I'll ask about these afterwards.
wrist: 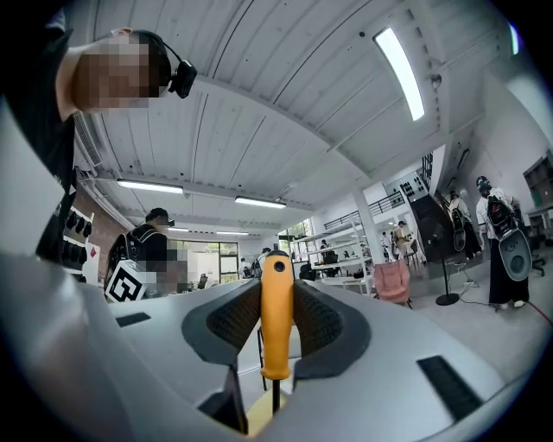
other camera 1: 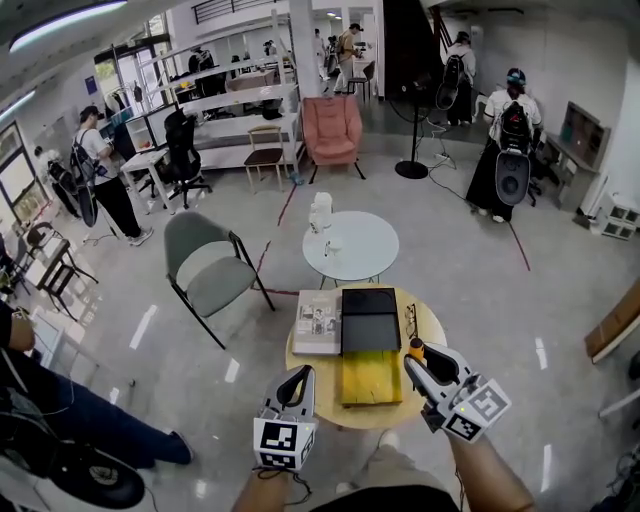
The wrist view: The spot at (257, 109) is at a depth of 1.16 m.
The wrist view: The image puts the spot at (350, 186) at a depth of 3.02 m.
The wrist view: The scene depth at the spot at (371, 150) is 2.02 m.
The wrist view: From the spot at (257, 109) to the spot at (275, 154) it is 0.90 m.
